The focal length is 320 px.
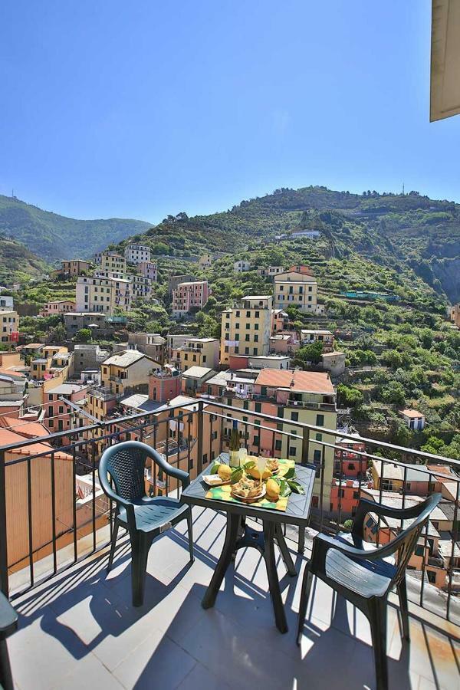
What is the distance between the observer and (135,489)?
8.38ft

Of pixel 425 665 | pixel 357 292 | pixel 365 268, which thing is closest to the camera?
pixel 425 665

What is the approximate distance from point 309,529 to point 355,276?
203 ft

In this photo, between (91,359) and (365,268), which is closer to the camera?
(91,359)

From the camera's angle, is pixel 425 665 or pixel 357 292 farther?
pixel 357 292

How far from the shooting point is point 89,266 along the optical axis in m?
58.6

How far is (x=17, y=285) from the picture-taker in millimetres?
60125

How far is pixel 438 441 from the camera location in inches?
1029

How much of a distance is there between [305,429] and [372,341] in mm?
39442

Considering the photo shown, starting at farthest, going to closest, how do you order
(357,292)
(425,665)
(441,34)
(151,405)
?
(357,292)
(151,405)
(425,665)
(441,34)

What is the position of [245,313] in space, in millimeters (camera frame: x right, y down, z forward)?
(1594, -3227, 32875)

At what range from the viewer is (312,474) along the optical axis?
2.27m

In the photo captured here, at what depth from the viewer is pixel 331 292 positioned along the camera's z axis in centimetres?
5172

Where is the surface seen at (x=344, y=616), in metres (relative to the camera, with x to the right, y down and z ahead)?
(0.72, 1.70, 2.04)

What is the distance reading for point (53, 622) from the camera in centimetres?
191

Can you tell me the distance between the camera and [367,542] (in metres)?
2.10

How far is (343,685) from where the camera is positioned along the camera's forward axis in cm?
161

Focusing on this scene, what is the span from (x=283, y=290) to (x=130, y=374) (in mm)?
27509

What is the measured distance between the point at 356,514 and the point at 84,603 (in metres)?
1.83

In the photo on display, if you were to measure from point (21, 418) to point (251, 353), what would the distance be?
2044cm

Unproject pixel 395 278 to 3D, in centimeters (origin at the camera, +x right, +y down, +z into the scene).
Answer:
(3475, -1389, 6788)

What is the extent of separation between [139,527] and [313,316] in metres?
44.6

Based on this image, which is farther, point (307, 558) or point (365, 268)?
point (365, 268)
